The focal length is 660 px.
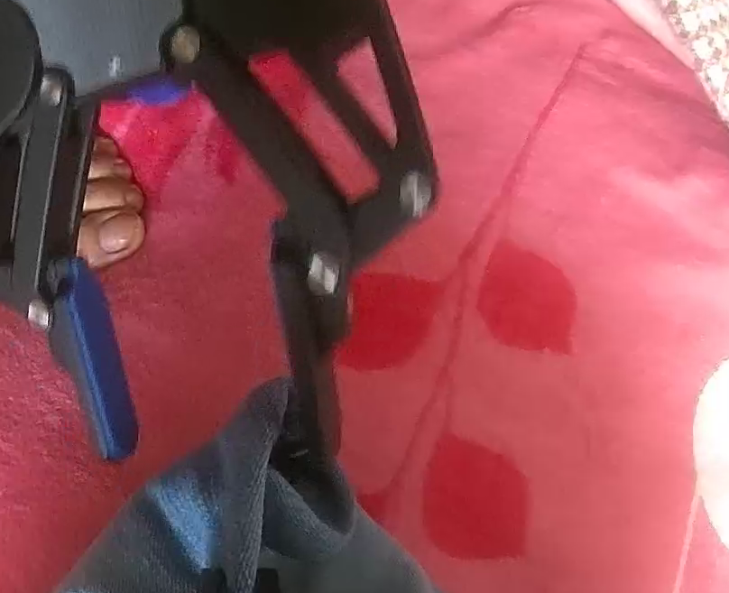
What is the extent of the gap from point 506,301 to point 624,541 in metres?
0.109

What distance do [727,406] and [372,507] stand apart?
0.598 ft

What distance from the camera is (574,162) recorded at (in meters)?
0.301

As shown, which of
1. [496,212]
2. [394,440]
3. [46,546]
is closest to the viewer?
[46,546]

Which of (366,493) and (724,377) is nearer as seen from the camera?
(366,493)

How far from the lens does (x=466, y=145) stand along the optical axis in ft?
0.950

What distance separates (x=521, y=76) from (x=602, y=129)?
46 millimetres

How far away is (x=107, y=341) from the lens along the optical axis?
178 millimetres

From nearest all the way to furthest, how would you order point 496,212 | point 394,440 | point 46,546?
point 46,546, point 394,440, point 496,212

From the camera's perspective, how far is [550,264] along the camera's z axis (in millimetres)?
281

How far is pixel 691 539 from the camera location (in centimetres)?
25.7

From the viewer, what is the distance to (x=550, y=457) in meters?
0.253

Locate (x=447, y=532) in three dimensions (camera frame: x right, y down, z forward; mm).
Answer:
(32, 84, 233)

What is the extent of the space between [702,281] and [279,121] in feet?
0.782

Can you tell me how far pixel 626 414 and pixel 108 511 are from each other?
210mm

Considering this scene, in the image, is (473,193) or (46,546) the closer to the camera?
(46,546)

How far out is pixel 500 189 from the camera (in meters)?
0.286

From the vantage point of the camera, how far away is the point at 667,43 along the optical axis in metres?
0.339

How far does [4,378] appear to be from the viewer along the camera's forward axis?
0.223 m

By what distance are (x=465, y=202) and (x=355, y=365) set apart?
0.087 meters

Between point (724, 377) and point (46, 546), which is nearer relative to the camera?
point (46, 546)

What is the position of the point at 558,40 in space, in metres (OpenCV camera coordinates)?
(0.105, -0.136, 0.328)

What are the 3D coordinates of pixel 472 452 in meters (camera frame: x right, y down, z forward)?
(0.041, 0.057, 0.246)
